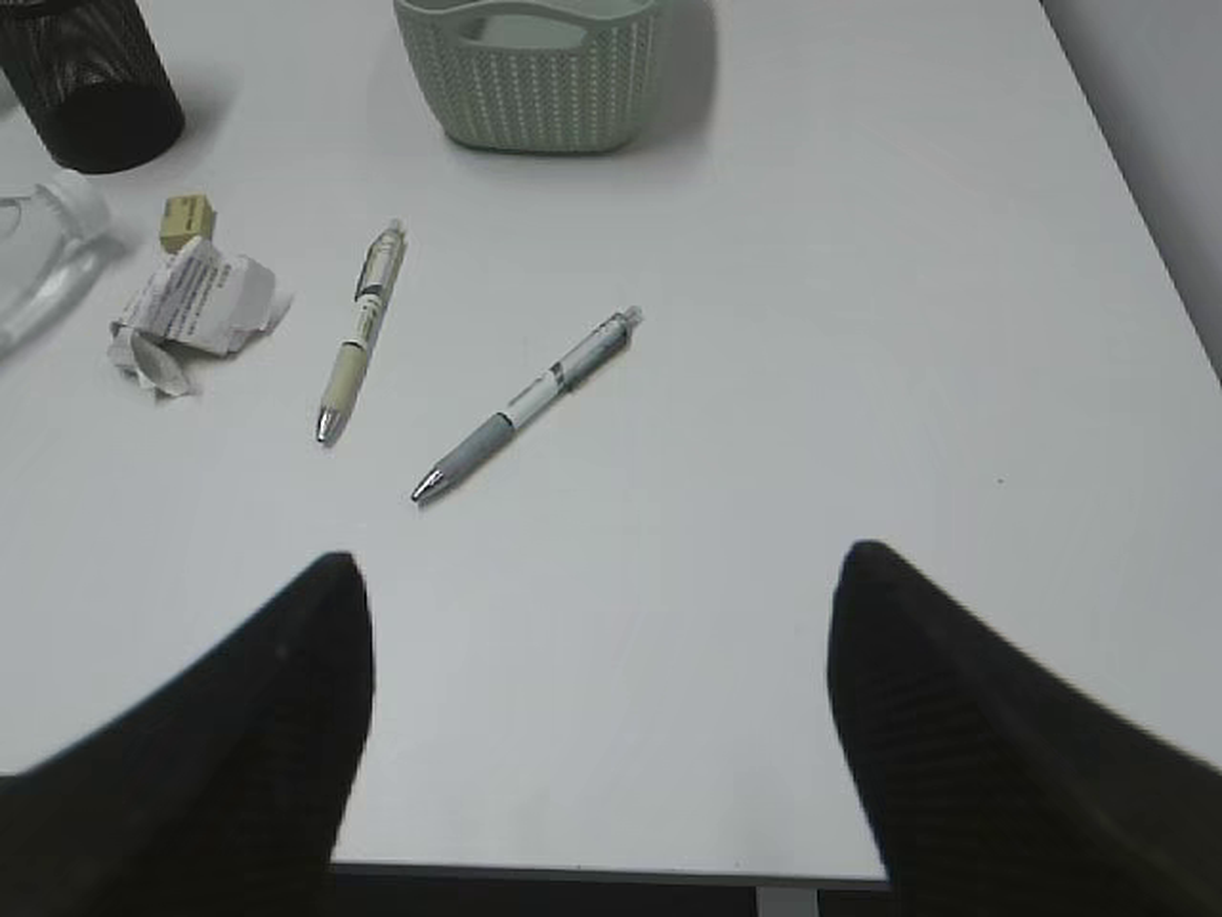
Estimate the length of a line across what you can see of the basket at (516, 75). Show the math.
Actual span ≈ 12.8 cm
Opposite edges: (417, 76), (657, 76)
Span in the image = 657 - 417 = 240 px
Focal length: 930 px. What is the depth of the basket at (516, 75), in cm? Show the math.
Distance from the camera = focal length · actual span / span in the image = 930 · 12.8 / 240 = 49.6 cm
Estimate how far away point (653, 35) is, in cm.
48.2
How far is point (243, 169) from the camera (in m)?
0.529
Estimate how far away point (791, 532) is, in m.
0.380
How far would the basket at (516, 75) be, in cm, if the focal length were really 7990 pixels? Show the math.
Distance from the camera = focal length · actual span / span in the image = 7990 · 12.8 / 240 = 426.1 cm
